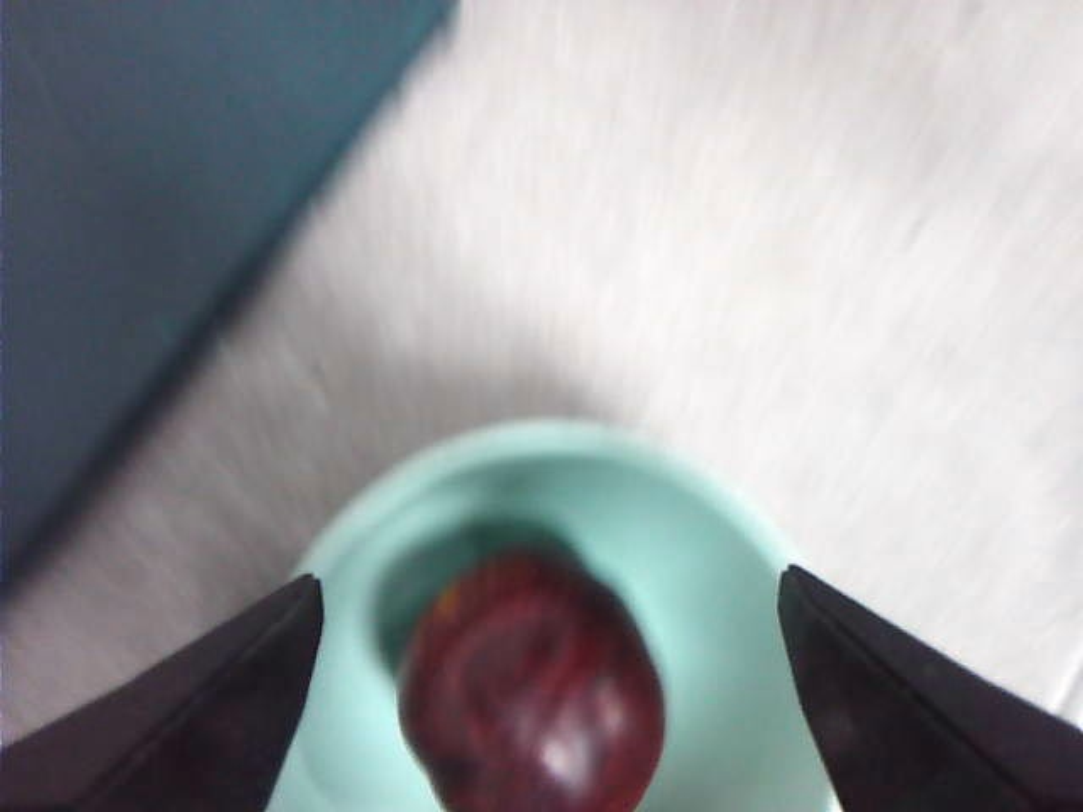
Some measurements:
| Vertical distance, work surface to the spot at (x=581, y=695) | 5.6 cm |
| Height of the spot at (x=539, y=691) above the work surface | 5.7 cm |
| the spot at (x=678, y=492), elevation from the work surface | 4.0 cm |
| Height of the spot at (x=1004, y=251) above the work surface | 0.0 cm |
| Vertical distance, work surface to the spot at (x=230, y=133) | 0.0 cm |
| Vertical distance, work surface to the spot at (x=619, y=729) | 5.4 cm |
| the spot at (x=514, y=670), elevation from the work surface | 5.4 cm |
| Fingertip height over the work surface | 9.1 cm |
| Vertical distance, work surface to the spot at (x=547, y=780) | 5.8 cm |
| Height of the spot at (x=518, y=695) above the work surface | 5.6 cm |
